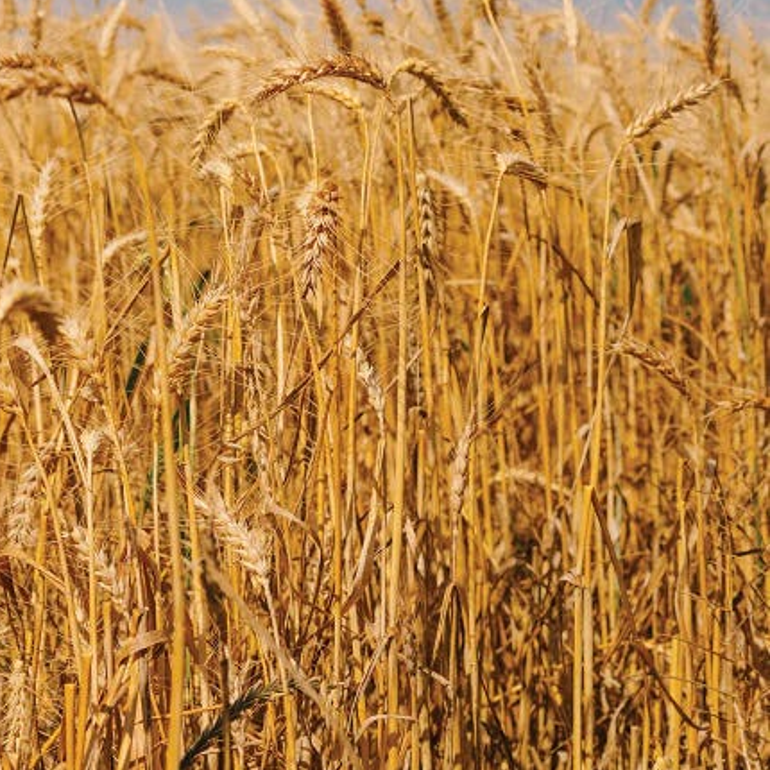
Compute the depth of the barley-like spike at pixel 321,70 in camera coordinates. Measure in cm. Depth: 119.7 centimetres.
